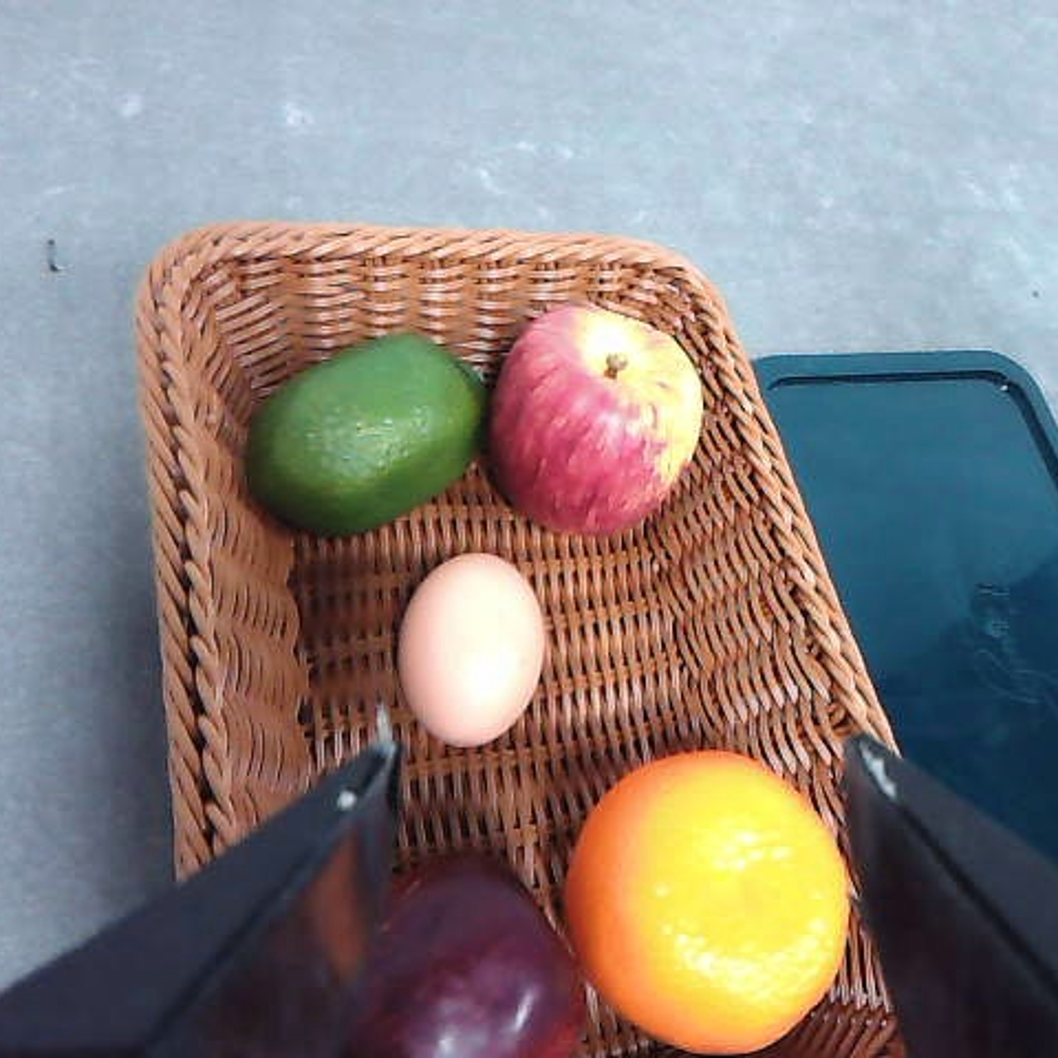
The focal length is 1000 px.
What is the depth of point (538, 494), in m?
0.332
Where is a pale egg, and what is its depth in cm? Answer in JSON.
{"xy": [472, 649], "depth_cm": 29.4}
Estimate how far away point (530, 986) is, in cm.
23.6
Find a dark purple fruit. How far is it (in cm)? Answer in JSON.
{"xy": [477, 970], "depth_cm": 23.2}
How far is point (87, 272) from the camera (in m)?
0.373
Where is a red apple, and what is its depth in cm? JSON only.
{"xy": [594, 419], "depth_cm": 31.2}
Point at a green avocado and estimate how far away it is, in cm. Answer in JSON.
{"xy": [364, 433], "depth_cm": 30.2}
